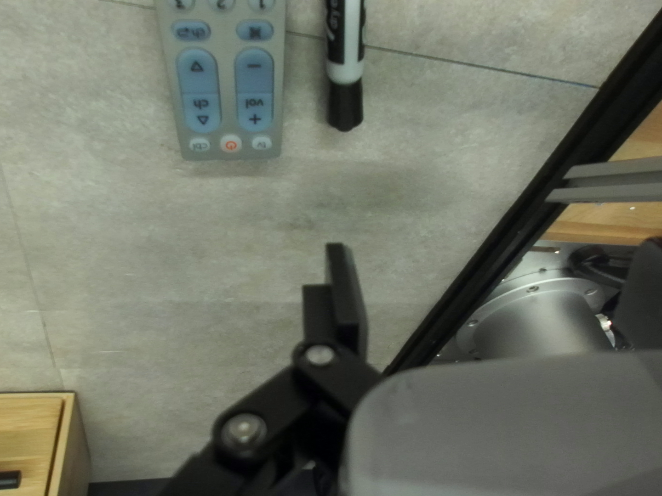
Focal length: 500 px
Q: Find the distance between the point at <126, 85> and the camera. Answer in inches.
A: About 8.6 in
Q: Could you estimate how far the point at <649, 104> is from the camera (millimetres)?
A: About 238 mm
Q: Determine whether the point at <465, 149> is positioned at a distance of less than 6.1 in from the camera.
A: No
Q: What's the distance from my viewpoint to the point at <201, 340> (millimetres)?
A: About 392 mm
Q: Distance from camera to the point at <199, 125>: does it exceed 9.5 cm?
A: Yes
